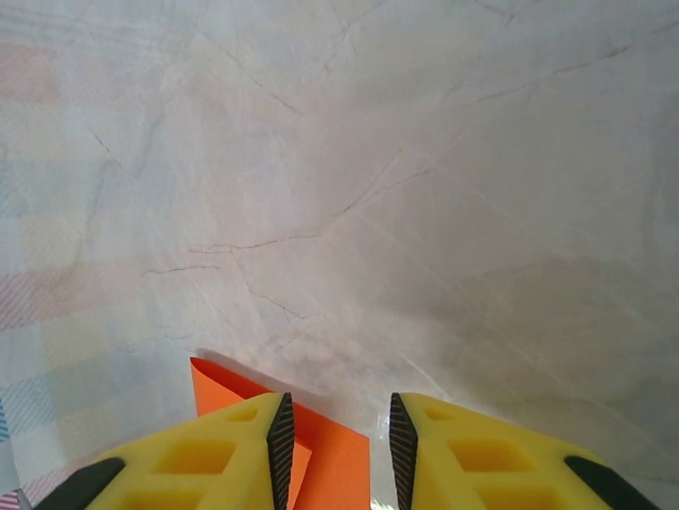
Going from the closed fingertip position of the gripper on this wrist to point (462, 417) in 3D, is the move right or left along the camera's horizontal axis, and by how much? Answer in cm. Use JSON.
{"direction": "right", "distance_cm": 2.2}

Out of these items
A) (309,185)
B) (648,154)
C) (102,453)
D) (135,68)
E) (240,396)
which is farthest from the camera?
(102,453)

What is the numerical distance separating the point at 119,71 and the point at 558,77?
0.584 feet

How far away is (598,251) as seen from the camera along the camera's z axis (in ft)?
0.25

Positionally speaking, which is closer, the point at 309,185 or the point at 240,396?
the point at 309,185

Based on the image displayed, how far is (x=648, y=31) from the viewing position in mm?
65

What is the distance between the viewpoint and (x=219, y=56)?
135 millimetres

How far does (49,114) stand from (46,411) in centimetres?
31.5

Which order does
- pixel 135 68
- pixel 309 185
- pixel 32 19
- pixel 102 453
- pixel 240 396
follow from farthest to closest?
pixel 102 453 → pixel 32 19 → pixel 135 68 → pixel 240 396 → pixel 309 185

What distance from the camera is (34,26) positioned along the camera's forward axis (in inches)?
9.40

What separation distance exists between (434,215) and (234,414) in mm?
60

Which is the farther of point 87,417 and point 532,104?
point 87,417

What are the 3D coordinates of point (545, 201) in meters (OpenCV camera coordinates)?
(0.040, -0.011, 0.079)

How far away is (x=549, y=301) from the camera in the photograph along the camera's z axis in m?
0.08

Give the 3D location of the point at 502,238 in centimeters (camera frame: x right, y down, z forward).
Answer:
(3.5, -0.4, 8.6)

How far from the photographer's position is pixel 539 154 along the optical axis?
0.08 m

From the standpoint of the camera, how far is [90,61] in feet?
0.65

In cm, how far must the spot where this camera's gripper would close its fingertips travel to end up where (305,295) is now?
4.4

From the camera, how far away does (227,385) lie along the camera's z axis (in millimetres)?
159

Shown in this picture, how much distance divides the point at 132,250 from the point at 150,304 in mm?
29

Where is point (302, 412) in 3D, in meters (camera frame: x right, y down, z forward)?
(-0.011, 0.052, 0.140)

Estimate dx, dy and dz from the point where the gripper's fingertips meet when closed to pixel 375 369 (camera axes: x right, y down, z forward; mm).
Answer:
(10, -4, 23)

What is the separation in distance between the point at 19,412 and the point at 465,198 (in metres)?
0.65

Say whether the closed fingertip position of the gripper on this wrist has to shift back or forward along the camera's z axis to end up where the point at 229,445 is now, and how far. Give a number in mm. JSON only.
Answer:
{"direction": "back", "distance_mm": 24}

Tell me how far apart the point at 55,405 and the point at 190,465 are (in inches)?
15.83

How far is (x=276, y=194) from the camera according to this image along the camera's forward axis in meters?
0.13

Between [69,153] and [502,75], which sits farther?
[69,153]
